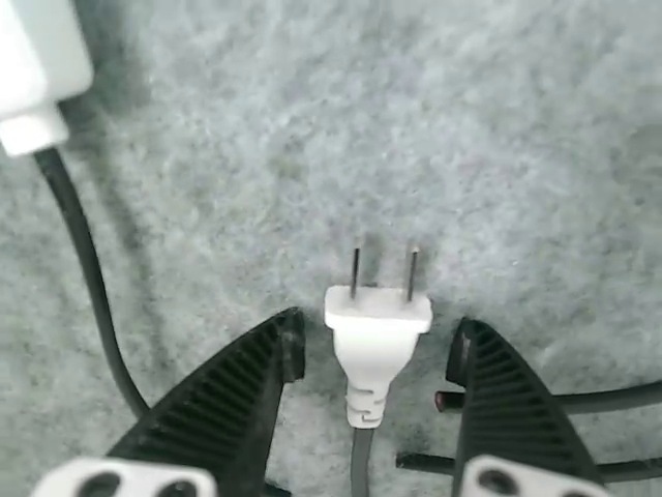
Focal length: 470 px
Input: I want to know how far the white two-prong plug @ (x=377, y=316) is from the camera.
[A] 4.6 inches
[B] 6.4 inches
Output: A
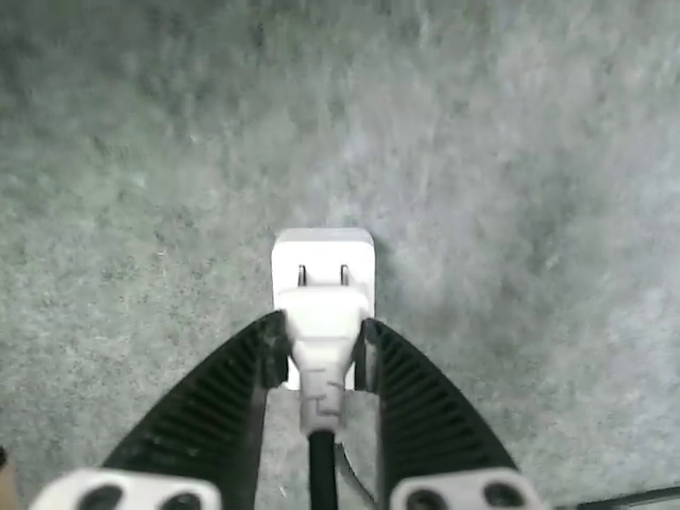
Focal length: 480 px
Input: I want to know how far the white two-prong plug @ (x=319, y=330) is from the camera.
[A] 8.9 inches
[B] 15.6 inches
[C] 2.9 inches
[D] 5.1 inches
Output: D
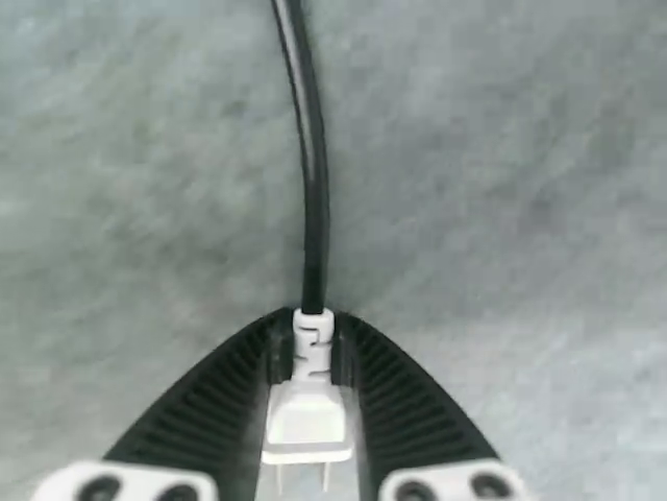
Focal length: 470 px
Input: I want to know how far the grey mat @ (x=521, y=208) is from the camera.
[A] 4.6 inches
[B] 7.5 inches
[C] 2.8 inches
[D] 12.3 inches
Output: A
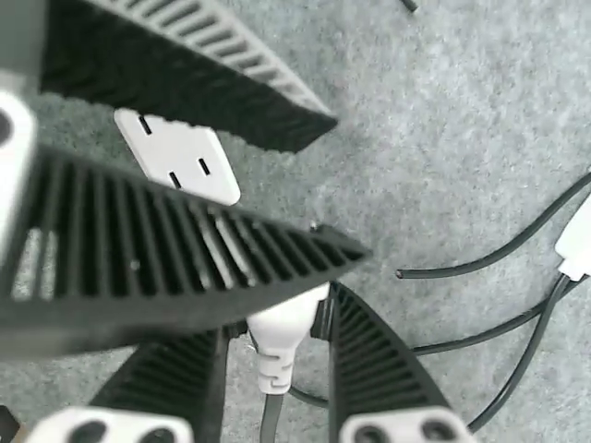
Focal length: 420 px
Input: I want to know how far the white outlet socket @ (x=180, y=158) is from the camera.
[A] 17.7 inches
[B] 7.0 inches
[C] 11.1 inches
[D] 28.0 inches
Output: B
